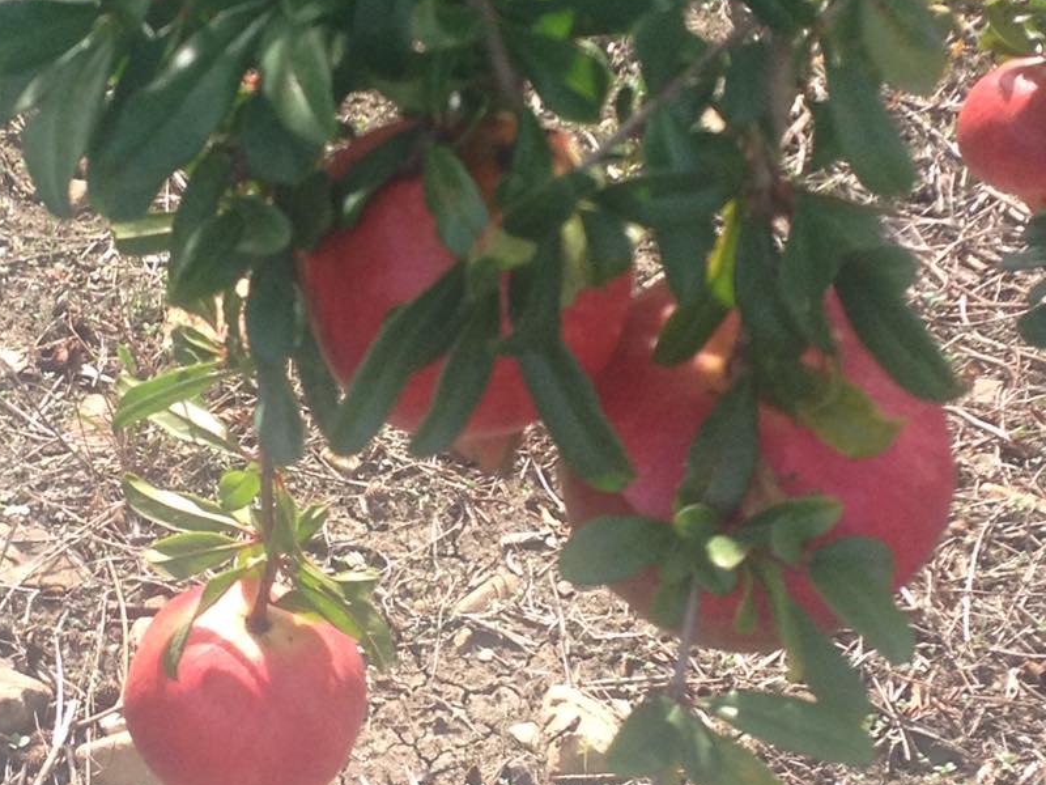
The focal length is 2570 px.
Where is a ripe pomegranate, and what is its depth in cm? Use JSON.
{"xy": [785, 465], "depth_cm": 60.6}
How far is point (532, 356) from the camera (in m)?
0.572
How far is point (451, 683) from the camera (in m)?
1.305
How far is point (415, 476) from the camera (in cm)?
140.5
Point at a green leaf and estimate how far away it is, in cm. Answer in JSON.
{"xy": [174, 111], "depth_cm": 56.7}
